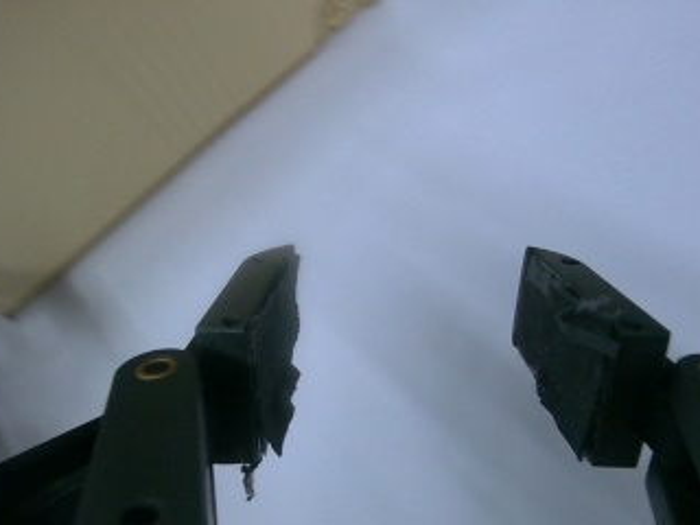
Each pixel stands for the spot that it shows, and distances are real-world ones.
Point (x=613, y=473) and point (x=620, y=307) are 12.2 cm apart.
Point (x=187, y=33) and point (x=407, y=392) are 21.4 cm apart.
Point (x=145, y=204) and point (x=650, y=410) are 28.7 cm apart.
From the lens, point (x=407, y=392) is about 19.9 cm away.
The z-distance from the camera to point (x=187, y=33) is 25.1 cm.
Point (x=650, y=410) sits 7.3 cm from the camera.
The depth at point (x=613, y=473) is 16.6 cm.
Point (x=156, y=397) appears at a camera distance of 6.5 cm.
